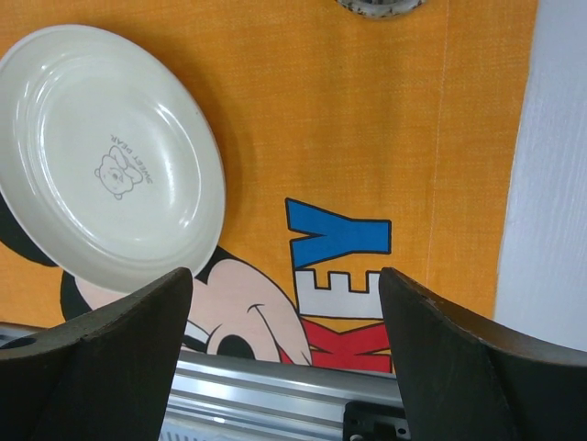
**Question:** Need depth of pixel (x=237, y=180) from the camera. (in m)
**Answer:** Around 0.261 m.

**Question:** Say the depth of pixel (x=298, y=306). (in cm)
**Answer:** About 29.0 cm.

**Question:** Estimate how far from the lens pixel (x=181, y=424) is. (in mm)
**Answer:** Roughly 384 mm from the viewpoint.

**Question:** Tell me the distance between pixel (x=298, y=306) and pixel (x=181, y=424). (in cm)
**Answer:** 21.7 cm

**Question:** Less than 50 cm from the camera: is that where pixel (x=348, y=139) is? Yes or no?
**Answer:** Yes.

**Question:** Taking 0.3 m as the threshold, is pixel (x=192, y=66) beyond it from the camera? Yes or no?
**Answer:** No.

